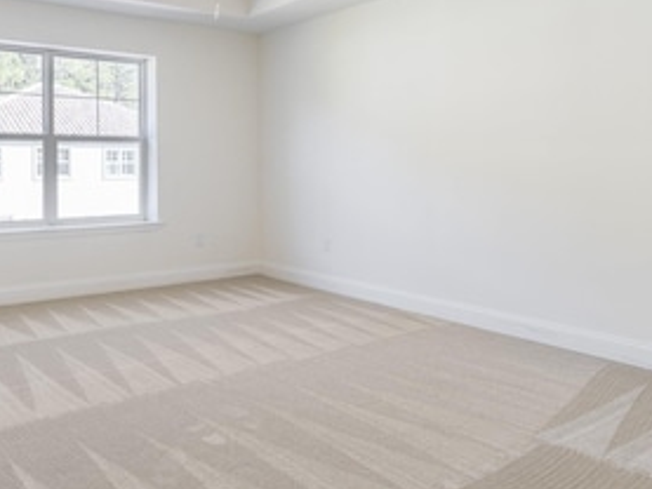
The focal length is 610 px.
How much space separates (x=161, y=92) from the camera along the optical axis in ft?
16.4

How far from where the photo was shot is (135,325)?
12.9 ft

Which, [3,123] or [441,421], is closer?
[441,421]

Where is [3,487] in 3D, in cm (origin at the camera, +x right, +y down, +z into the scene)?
(-108, 81, 195)

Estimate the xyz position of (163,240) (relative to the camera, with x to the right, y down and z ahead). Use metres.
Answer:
(-1.46, -0.04, 5.21)

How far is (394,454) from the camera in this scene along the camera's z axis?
2.48 meters

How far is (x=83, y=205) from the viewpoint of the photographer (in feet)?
15.8

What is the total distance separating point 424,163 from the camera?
14.9ft

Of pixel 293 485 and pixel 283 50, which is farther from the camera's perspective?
pixel 283 50

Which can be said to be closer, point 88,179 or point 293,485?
point 293,485

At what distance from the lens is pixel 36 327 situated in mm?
3737

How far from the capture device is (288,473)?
225cm

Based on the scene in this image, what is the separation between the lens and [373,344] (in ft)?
12.7

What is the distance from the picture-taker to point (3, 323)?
3788 mm

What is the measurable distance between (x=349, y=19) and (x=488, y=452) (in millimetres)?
3459

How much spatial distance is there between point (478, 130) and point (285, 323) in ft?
5.93

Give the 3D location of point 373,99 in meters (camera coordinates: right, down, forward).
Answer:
(0.32, -1.14, 4.78)

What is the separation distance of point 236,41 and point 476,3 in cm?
228

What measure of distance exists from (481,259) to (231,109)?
260cm

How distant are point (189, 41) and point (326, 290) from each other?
248 centimetres

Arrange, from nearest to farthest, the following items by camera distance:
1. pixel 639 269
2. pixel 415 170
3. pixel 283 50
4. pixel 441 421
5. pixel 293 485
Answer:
pixel 293 485
pixel 441 421
pixel 639 269
pixel 415 170
pixel 283 50

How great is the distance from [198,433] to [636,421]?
184 centimetres

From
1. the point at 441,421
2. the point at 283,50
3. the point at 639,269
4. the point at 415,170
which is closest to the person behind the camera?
the point at 441,421
